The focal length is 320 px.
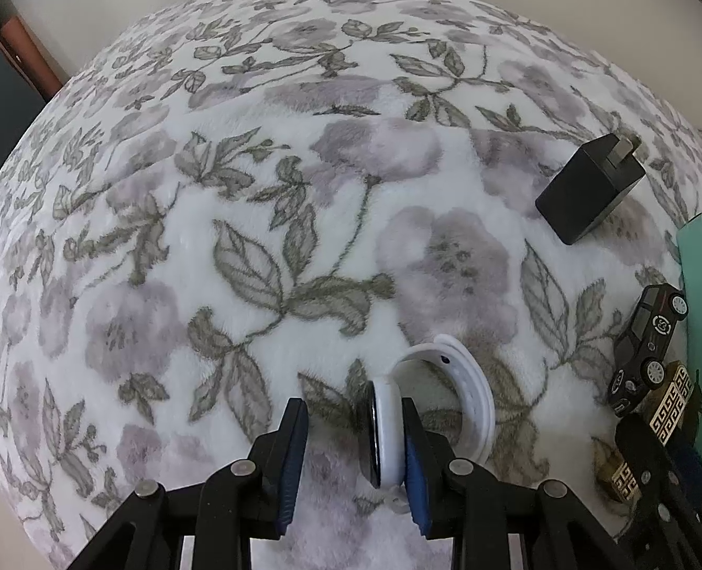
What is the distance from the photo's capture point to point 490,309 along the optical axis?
13.1 centimetres

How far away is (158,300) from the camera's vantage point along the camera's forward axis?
144 mm

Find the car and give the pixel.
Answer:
(647,343)

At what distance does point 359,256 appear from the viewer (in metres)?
0.14

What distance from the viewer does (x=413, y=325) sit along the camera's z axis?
131mm

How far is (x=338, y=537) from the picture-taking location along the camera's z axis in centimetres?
10.2

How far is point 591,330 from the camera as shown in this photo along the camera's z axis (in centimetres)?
12.4

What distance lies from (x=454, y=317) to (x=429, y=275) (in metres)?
0.02

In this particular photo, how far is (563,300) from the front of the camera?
5.13 inches

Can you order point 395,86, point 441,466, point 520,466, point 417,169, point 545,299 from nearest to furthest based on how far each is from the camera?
point 441,466
point 520,466
point 545,299
point 417,169
point 395,86

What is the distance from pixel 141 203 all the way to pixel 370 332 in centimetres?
16.3

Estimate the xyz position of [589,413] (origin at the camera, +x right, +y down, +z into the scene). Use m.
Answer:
(0.112, 0.055, 0.111)

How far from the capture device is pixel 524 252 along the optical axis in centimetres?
13.9

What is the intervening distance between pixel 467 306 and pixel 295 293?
75 mm

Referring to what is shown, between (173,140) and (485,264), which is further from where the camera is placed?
(173,140)

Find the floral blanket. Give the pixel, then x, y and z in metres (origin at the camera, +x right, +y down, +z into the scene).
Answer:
(243, 217), at (-0.054, -0.035, 0.155)

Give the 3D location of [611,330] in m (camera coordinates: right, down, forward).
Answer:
(0.132, 0.018, 0.123)

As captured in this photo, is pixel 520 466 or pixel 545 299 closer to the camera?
pixel 520 466

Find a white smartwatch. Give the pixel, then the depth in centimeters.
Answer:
(390,437), 9.0 centimeters

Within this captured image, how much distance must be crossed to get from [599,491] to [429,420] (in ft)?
0.34
